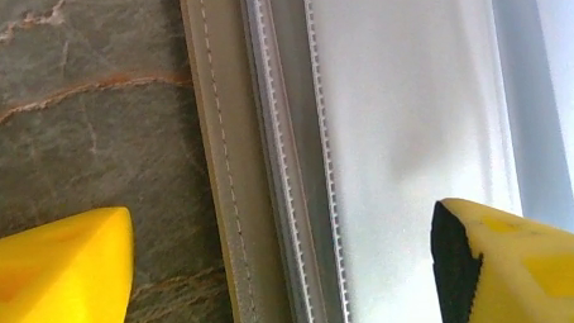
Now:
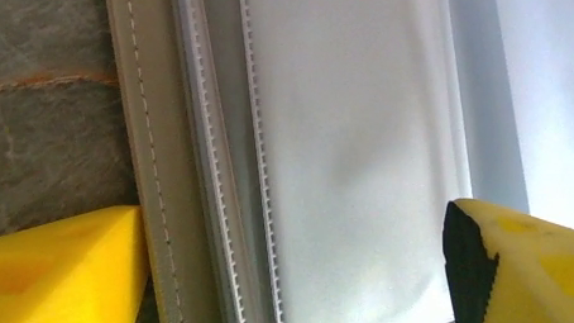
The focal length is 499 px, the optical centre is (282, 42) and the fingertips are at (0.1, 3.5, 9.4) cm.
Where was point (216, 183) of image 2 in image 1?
[284, 177]
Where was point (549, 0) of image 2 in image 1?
out of view
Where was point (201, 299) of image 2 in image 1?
[270, 287]
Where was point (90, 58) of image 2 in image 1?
[163, 61]
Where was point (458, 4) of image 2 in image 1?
[502, 8]
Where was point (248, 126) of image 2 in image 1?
[313, 123]
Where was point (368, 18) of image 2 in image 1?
[419, 22]
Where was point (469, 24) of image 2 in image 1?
[513, 27]
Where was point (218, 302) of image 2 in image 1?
[286, 290]
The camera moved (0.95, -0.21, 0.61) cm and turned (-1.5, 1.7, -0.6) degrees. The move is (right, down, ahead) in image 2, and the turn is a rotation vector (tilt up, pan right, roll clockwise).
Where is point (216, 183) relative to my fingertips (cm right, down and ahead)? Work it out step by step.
Match in image 1: (284, 177)
Lens distortion: small
Without the rotation = (284, 177) rotated by (1.5, -1.7, 0.6) degrees = (268, 163)
Parallax in x = 268 − 216 = 52 px
Pixels from centre = 268 − 282 = -14 px
Depth = (focal length × move right − pixels from centre × move ahead) / parallax = (499 × 0.95 − (-14) × 0.61) / 52 = (474.05 − (-8.54)) / 52 = 482.59 / 52 = 9.3 cm
Right of the camera = (x − centre x) × depth / focal length = (216 − 282) × 9.3 / 499 = -1.2 cm
Down from the camera = (y − centre y) × depth / focal length = (183 − 42) × 9.3 / 499 = 2.6 cm
From the fingertips = (right, down, depth) − fingertips = (-1.2, 2.6, 9.3) − (0.1, 3.5, 9.4) = (-1.3, -0.9, -0.1) cm
Would the fingertips close on that exact spot? yes
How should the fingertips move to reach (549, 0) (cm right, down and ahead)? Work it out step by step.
Match in image 1: out of view, so can't triangulate
Estimated depth ≈ 14.3 cm
Right of the camera = (x − centre x) × depth / focal length = (549 − 282) × 14.3 / 499 = 7.7 cm
Down from the camera = (y − centre y) × depth / focal length = (0 − 42) × 14.3 / 499 = -1.2 cm
From the fingertips = (right, down, depth) − fingertips = (7.7, -1.2, 14.3) − (0.1, 3.5, 9.4) = (7.6, -4.7, 4.9) cm
Would the fingertips close on that exact spot? no
